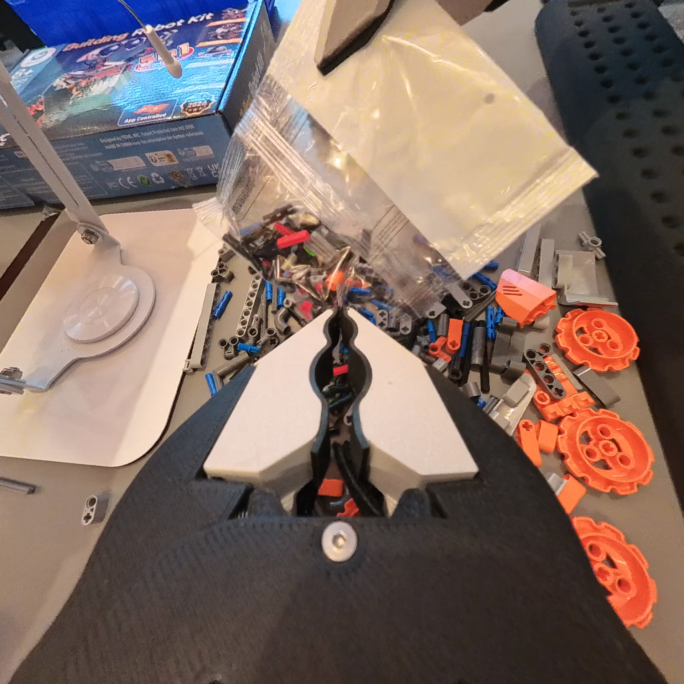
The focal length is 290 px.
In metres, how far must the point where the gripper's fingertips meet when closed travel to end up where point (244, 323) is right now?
0.09

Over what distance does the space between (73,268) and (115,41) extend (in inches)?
11.53

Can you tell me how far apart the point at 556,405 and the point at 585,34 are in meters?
0.37

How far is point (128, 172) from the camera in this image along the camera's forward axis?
11.00 inches

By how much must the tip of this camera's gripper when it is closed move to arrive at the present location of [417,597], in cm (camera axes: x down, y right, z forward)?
(5.4, 1.1, -10.9)

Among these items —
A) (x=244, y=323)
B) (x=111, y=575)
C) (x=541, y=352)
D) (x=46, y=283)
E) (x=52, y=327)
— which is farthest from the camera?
(x=46, y=283)

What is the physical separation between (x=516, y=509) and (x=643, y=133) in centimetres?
30.2

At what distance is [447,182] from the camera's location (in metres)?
0.11

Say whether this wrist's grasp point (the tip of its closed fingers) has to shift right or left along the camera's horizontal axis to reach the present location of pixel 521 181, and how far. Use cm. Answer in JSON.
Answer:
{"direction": "right", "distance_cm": 6.5}

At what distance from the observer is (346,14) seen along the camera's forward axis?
0.322 feet

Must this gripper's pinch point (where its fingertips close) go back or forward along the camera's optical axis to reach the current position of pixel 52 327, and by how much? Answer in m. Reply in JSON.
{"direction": "forward", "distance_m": 0.082}

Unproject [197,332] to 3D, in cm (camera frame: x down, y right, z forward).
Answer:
(-0.7, -10.6, 21.0)

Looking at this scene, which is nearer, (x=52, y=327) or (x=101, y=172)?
(x=52, y=327)

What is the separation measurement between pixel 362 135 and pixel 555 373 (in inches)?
6.24

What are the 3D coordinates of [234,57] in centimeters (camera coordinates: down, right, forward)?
(-26.9, -10.2, 27.2)

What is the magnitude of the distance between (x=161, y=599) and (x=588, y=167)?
159mm

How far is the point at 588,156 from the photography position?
8.70 inches

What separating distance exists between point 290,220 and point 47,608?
245mm

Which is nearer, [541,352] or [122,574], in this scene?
[122,574]

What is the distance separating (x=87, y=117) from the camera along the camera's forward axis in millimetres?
261

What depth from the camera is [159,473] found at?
64 mm

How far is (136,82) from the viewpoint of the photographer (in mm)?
274

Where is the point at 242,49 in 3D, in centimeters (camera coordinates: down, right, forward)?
(-28.3, -9.7, 27.8)

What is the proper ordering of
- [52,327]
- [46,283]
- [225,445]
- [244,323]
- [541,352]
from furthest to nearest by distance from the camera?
[46,283] → [52,327] → [244,323] → [541,352] → [225,445]

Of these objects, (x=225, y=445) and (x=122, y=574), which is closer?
(x=122, y=574)

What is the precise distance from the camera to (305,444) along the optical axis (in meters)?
0.07

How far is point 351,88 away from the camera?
10.9cm
